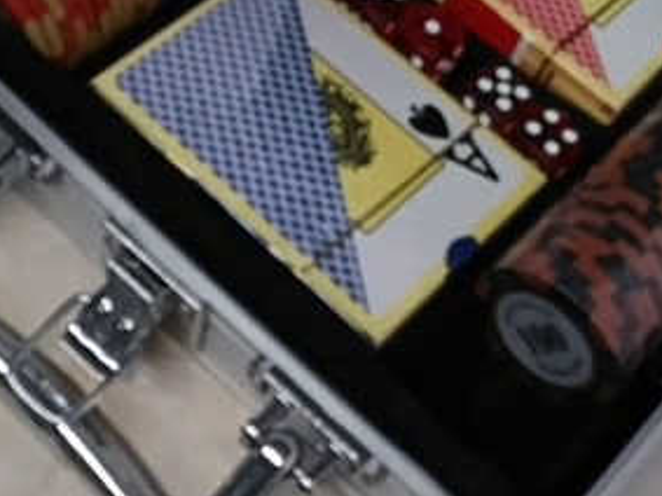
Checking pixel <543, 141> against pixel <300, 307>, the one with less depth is pixel <300, 307>.
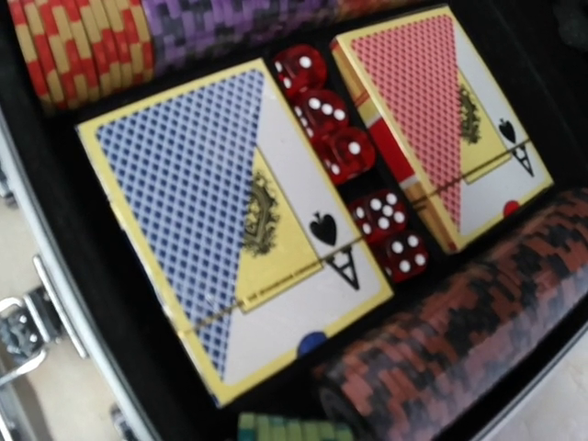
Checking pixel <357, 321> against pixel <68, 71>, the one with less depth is pixel <68, 71>.
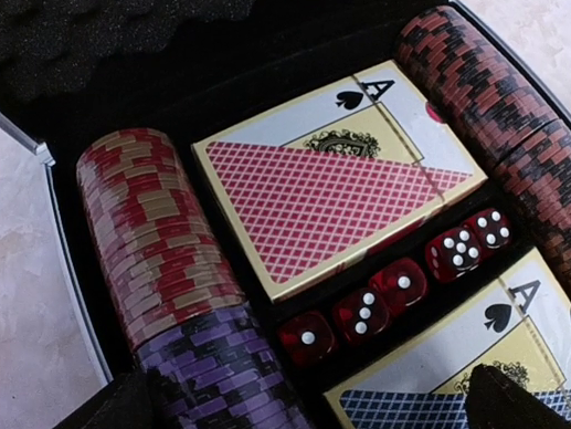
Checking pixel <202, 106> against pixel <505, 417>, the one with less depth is pixel <505, 417>.
